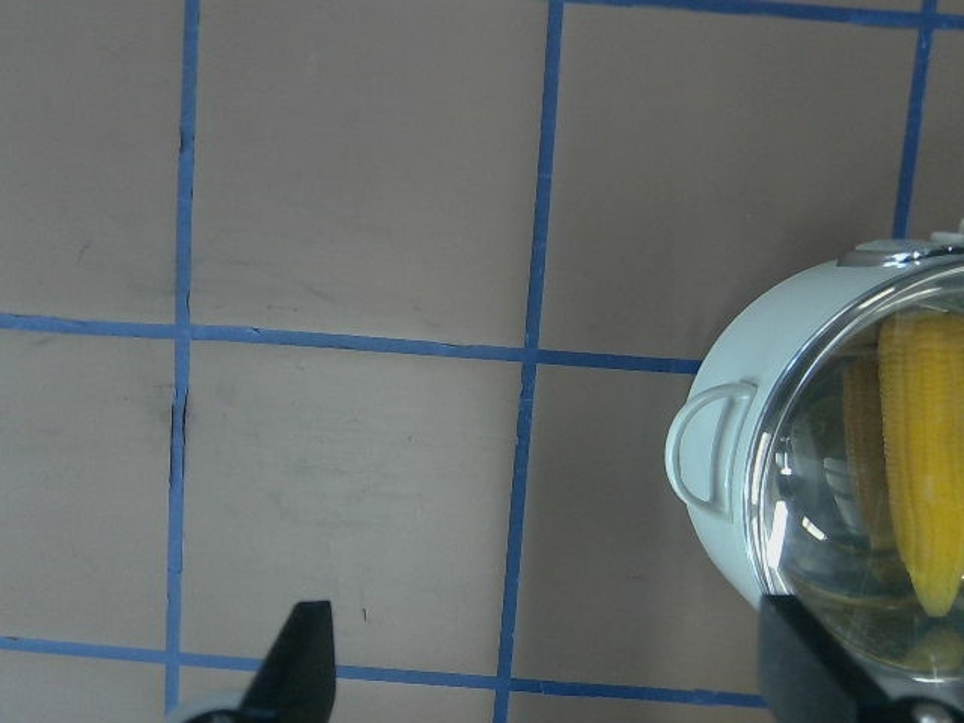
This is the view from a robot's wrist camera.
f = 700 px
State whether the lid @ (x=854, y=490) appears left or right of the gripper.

Right.

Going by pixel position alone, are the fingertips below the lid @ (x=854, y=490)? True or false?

True.

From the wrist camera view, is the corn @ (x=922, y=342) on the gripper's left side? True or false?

False.

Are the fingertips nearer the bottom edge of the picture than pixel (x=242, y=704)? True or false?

False.

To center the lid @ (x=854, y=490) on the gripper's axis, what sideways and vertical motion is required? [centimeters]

22.1 cm to the right; 5.2 cm down.

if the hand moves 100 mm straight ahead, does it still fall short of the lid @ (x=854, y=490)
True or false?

True.

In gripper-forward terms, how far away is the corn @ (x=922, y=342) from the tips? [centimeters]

22.9 cm.

